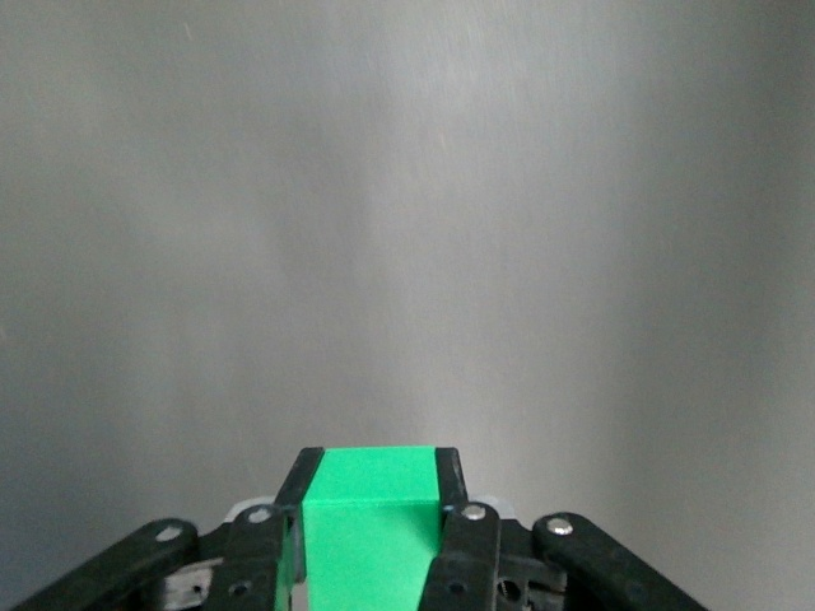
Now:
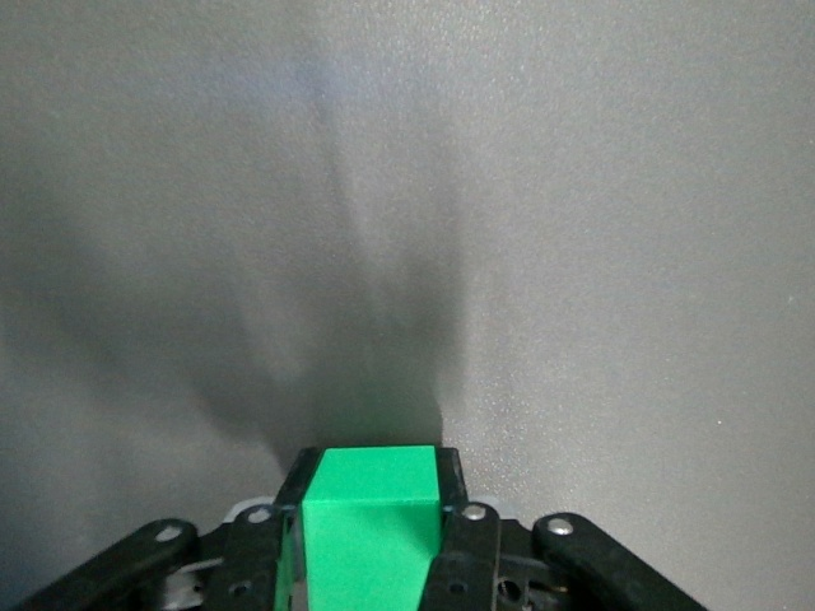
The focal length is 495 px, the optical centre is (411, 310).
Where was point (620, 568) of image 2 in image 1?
on the gripper
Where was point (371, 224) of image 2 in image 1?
hidden
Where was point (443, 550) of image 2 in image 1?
on the gripper
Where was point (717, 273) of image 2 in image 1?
hidden
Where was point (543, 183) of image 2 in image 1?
hidden
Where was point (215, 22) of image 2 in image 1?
[273, 428]
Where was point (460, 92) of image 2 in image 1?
hidden
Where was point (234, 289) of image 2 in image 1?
hidden
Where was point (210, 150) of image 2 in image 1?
[263, 479]
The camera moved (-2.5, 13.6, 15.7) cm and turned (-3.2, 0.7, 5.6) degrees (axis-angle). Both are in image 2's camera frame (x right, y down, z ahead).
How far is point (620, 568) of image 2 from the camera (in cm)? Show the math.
Same point in image 1: it moves with the camera, so can't triangulate
Estimated depth ≈ 9.5 cm
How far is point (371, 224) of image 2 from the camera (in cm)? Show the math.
Same point in image 1: hidden, so can't triangulate
Estimated depth ≈ 14.7 cm
